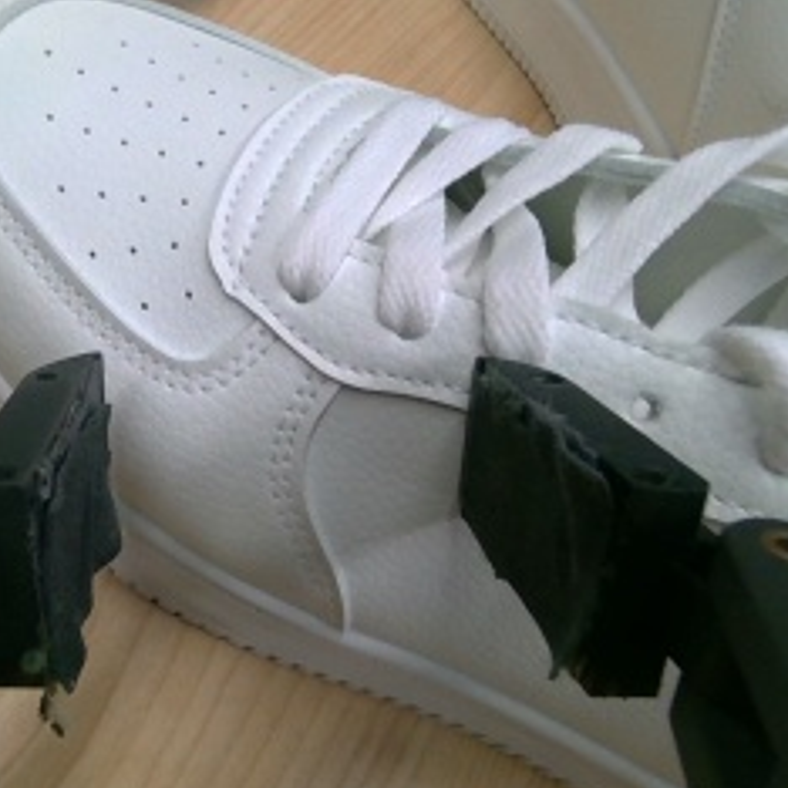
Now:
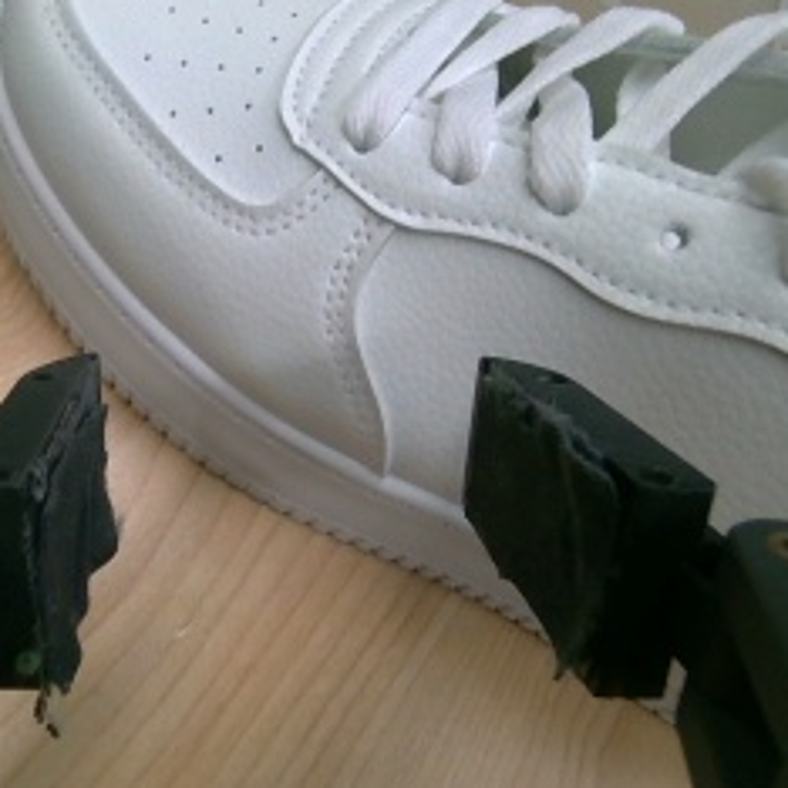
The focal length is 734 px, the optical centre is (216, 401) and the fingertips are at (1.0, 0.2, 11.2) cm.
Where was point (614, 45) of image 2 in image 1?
[568, 173]
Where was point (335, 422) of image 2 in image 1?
[288, 582]
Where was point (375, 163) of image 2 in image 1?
[315, 315]
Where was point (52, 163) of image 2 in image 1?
out of view
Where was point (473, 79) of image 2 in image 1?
[418, 211]
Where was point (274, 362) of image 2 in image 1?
[219, 524]
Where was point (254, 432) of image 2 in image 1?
[205, 585]
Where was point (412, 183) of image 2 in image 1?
[357, 338]
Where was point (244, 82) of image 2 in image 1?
[169, 216]
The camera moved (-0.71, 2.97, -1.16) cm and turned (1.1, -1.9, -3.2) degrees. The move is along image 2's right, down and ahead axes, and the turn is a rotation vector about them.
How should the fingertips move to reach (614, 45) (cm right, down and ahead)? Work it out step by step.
Same point in image 1: (568, 173)
Lens distortion: small
Corrected for the turn = (568, 173) rotated by (-1.1, 1.9, 3.2) degrees = (608, 205)
Disparity in y = 205 - 45 = 160 px
Pixels from centre = 205 - 401 = -196 px
Depth = (focal length · move down - pixels from centre · move ahead) / disparity = (734 · 2.97 - (-196) · (-1.16)) / 160 = (2179.98 - 227.36) / 160 = 1952.62 / 160 = 12.2 cm
Right of the camera = (x - centre x) · depth / focal length = (614 - 216) · 12.2 / 734 = 6.6 cm
Down from the camera = (y - centre y) · depth / focal length = (45 - 401) · 12.2 / 734 = -5.9 cm
Offset = (right, down, depth) - fingertips = (6.6, -5.9, 12.2) - (1.0, 0.2, 11.2) = (5.6, -6.1, 1.0) cm
Would the fingertips close on that exact spot? no
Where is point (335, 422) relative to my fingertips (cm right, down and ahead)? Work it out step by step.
Same point in image 1: (288, 582)
Lens distortion: small
Corrected for the turn = (288, 582) rotated by (-1.1, 1.9, 3.2) degrees = (302, 602)
Disparity in y = 602 - 422 = 180 px
Pixels from centre = 602 - 401 = 201 px
Depth = (focal length · move down - pixels from centre · move ahead) / disparity = (734 · 2.97 - 201 · (-1.16)) / 180 = (2179.98 - (-233.16)) / 180 = 2413.14 / 180 = 13.4 cm
Right of the camera = (x - centre x) · depth / focal length = (335 - 216) · 13.4 / 734 = 2.2 cm
Down from the camera = (y - centre y) · depth / focal length = (422 - 401) · 13.4 / 734 = 0.4 cm
Offset = (right, down, depth) - fingertips = (2.2, 0.4, 13.4) - (1.0, 0.2, 11.2) = (1.2, 0.2, 2.2) cm
Would the fingertips close on that exact spot? no
